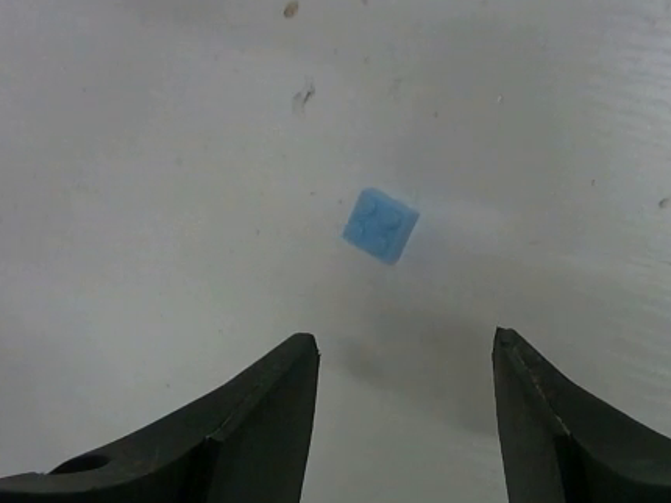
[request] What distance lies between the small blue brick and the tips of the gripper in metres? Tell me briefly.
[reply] roughly 0.05 m
